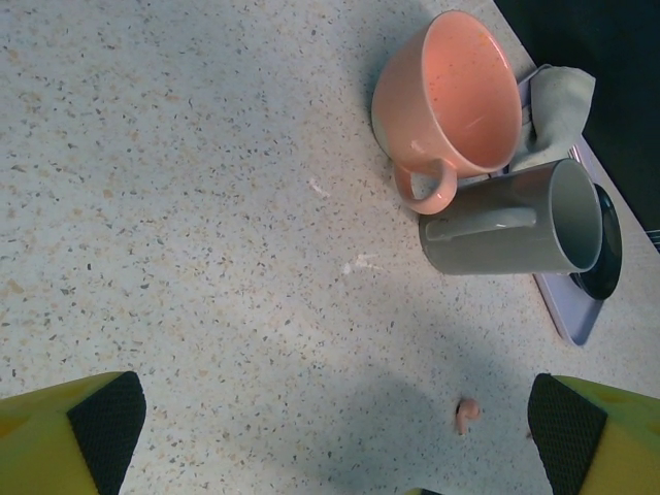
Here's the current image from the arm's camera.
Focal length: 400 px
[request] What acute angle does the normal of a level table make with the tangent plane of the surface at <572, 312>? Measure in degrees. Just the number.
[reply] 89
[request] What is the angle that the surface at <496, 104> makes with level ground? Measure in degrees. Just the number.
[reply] 64
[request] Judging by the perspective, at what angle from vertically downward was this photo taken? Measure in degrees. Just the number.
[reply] 36
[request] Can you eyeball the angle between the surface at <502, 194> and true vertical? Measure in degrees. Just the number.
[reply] 2
